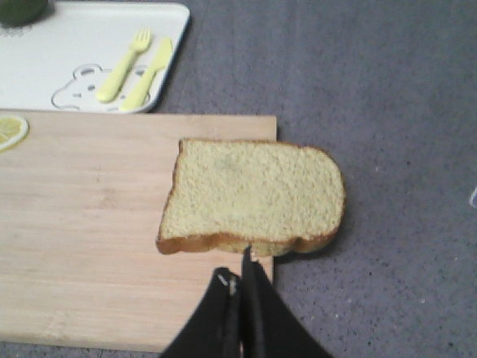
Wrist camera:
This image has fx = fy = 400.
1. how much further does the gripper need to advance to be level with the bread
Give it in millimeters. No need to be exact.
197 mm
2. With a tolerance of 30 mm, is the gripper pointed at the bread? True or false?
false
